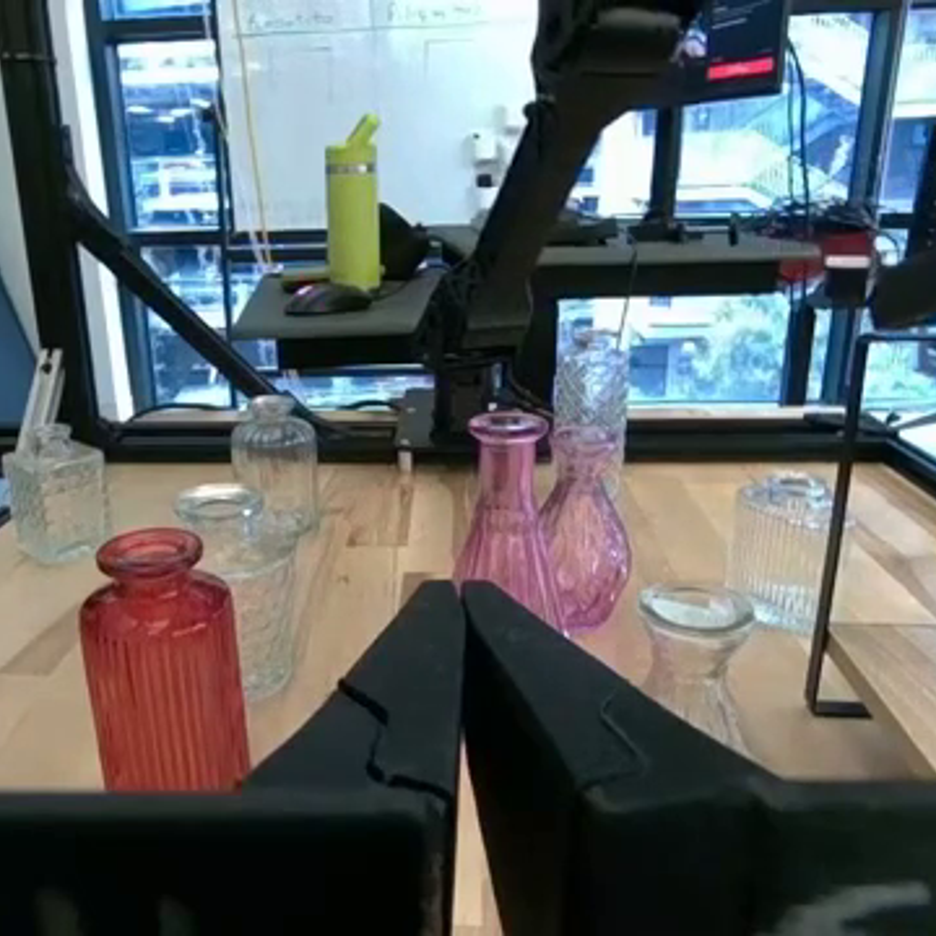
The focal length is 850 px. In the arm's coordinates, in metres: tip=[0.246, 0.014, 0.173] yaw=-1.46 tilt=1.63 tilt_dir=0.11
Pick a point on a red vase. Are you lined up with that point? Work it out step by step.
Red vase: pixel (154, 622)
Where the gripper would land if lowered straight down: below the image
Error right in the image ≈ -0.087 m
Error up in the image ≈ 0.148 m
Image right, in the arm's axes = (cos(yaw), sin(yaw)) = (cos(-1.46), sin(-1.46)) = (0.111, -0.994)
Image up, in the arm's axes = (-sin(yaw), cos(yaw)) = (0.994, 0.111)
Move = error right * image right + error up * image up = -0.087 * (0.111, -0.994) + 0.148 * (0.994, 0.111) = (0.137, 0.103) m
Target = tip + move = (0.246, 0.014) + (0.137, 0.103) = (0.383, 0.117) m
Length of the move = sqrt(0.137^2 + 0.103^2) = 0.171 m
Lined up (within 0.02 m)? 0.171 >= 0.02, so no
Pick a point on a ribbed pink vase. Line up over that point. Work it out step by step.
Ribbed pink vase: pixel (503, 557)
Where the gripper would land if lowered straight down: below the image
Error right in the image ≈ 0.040 m
Error up in the image ≈ 0.255 m
Image right, in the arm's axes = (cos(yaw), sin(yaw)) = (cos(-1.46), sin(-1.46)) = (0.111, -0.994)
Image up, in the arm's axes = (-sin(yaw), cos(yaw)) = (0.994, 0.111)
Move = error right * image right + error up * image up = 0.040 * (0.111, -0.994) + 0.255 * (0.994, 0.111) = (0.258, -0.011) m
Target = tip + move = (0.246, 0.014) + (0.258, -0.011) = (0.504, 0.003) m
Length of the move = sqrt(0.258^2 + (-0.011)^2) = 0.258 m
Lined up already (within 0.02 m)? 0.258 >= 0.02, so no
